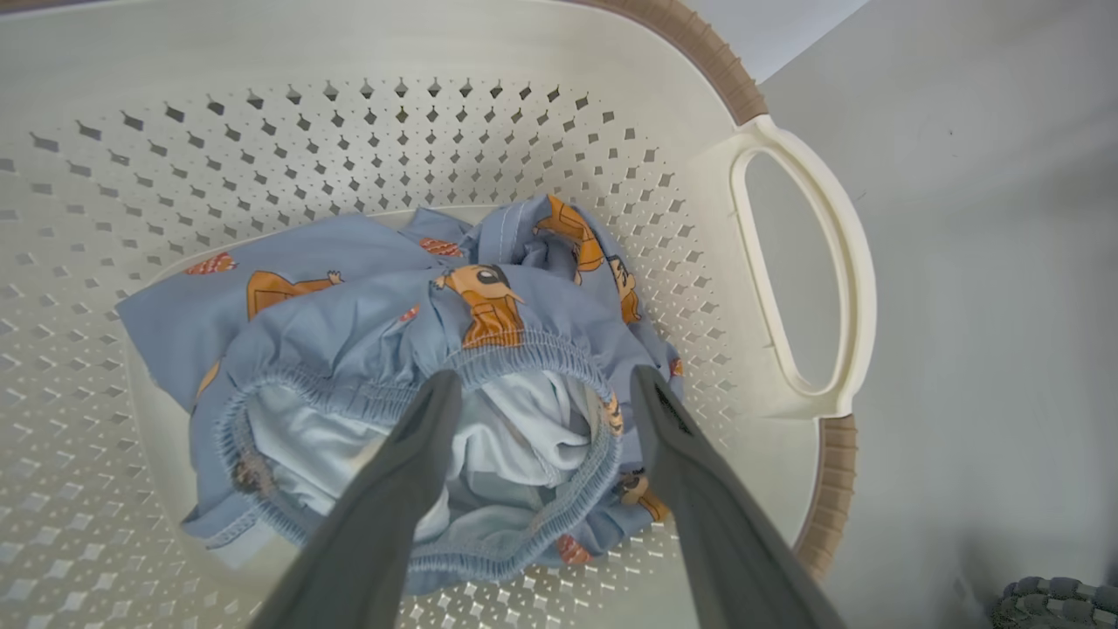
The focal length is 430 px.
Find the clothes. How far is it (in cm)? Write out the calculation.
Location: (366, 324)
Edge pixels: (189, 450), (668, 343)
Size in pixels = √((668 − 189)² + (450 − 343)²) = 491 px
True size ≈ 19.8 cm
Distance from the camera = focal length × true size / size in pixels = 430 × 19.8 / 491 = 17.3 cm
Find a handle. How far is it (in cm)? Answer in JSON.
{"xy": [813, 261], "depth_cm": 34.4}
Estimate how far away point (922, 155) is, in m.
0.42
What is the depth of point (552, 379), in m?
0.16
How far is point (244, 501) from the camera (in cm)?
15.0
